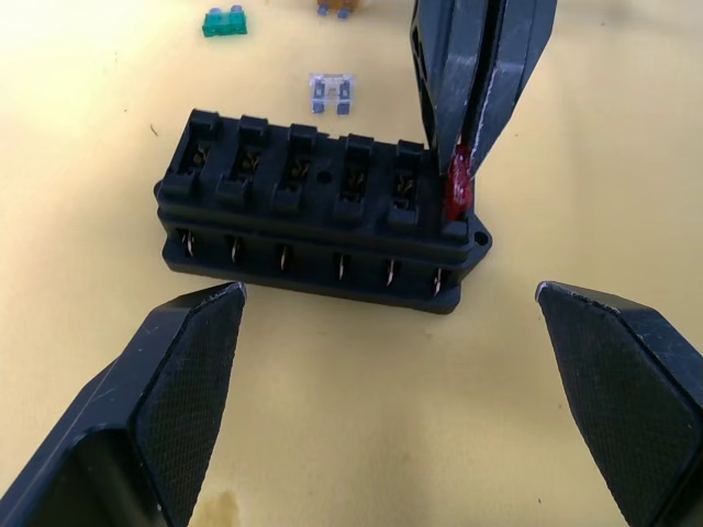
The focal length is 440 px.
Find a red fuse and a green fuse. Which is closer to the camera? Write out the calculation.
Red fuse: at (457, 191), depth ≈ 11.5 cm
Green fuse: at (218, 22), depth ≈ 19.1 cm
Depths: 11.5 < 19.1
Answer: red fuse
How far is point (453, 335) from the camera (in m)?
0.133
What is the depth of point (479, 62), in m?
0.114
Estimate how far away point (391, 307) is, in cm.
13.8
